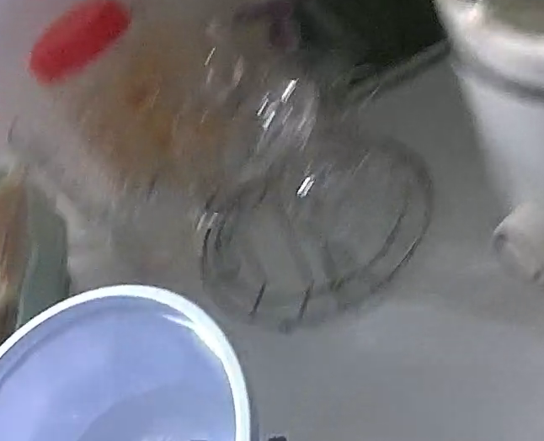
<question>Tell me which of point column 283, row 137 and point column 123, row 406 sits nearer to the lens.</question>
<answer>Point column 123, row 406</answer>
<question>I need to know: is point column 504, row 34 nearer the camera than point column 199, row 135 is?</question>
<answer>Yes</answer>
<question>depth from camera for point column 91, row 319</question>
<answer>17.3 cm</answer>
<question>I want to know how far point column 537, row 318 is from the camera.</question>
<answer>32.0 cm</answer>
